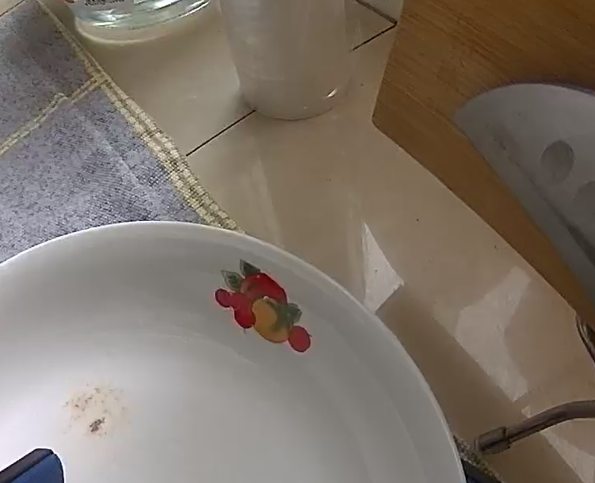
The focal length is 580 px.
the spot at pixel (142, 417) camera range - 0.152 m
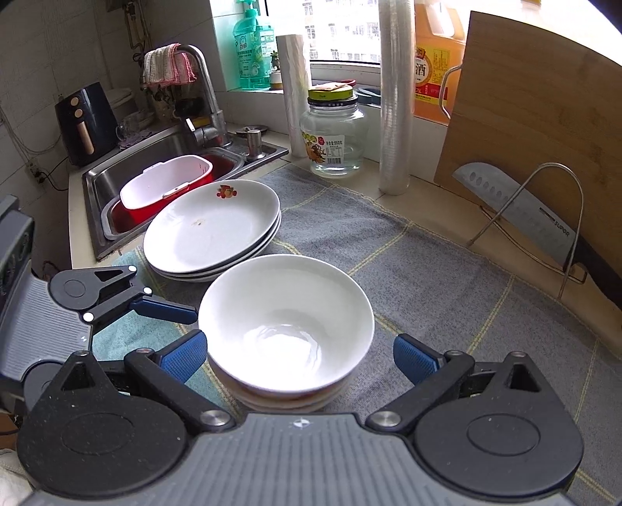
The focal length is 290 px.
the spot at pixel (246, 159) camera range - 0.586 m
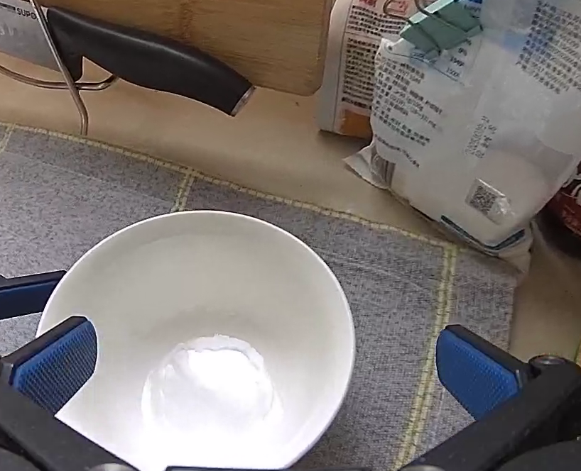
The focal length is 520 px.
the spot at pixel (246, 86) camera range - 0.246 m
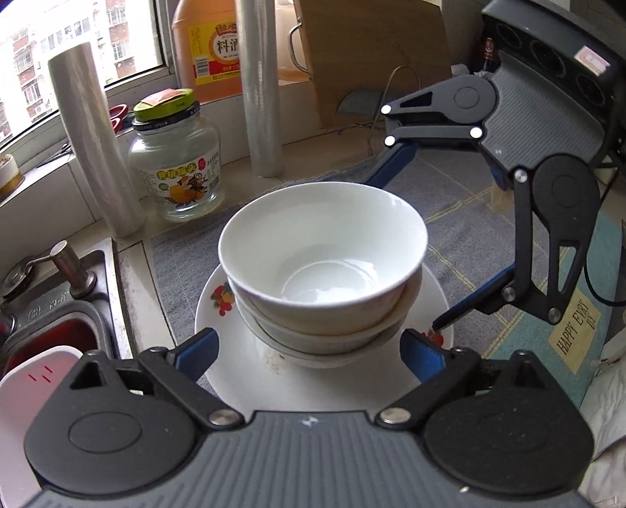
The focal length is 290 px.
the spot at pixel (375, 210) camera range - 0.179 m
